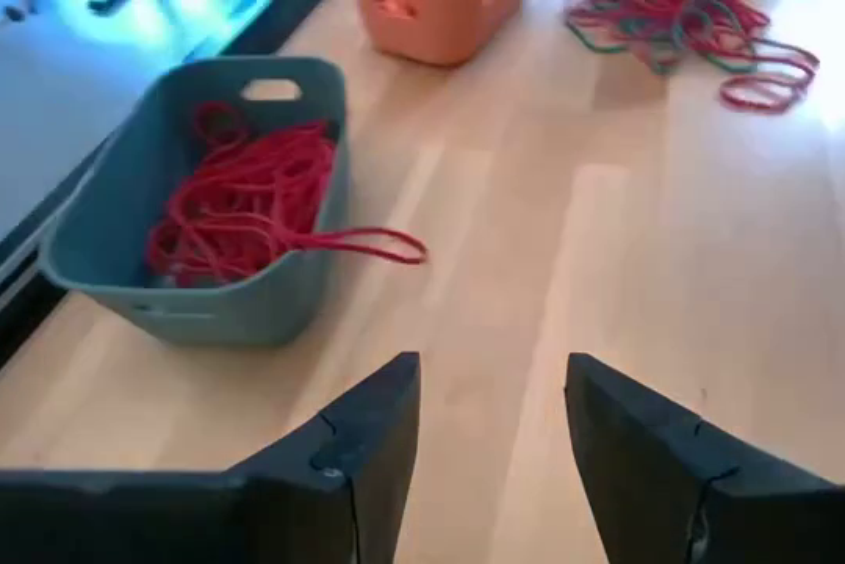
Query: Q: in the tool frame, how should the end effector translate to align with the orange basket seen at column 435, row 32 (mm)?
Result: left 20 mm / up 101 mm
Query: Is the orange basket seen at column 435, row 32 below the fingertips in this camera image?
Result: no
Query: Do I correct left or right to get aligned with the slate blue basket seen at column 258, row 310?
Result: left
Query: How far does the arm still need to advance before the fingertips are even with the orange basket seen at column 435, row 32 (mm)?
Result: 280 mm
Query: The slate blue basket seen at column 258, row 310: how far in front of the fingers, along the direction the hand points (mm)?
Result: 92 mm
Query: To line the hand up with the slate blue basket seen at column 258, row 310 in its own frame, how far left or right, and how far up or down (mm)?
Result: left 87 mm / down 23 mm
